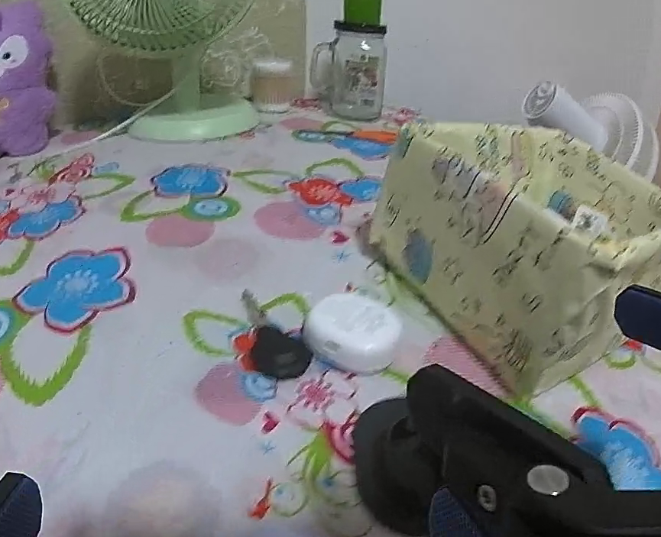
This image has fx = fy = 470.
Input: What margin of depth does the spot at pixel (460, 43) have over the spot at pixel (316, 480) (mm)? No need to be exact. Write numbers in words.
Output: Six hundred one millimetres.
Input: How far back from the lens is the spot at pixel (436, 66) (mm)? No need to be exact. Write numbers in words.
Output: Seven hundred ninety-five millimetres.
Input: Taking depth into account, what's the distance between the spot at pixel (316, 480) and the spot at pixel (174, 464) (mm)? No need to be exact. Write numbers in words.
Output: Sixty-three millimetres.
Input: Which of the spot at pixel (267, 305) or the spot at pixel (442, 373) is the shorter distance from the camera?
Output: The spot at pixel (442, 373).
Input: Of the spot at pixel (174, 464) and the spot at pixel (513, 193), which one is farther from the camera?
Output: The spot at pixel (513, 193).
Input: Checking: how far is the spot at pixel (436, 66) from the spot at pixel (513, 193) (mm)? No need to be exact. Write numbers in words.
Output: Six hundred seventy-six millimetres.
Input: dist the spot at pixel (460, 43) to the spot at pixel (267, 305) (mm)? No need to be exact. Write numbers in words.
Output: Seven hundred thirty-four millimetres.
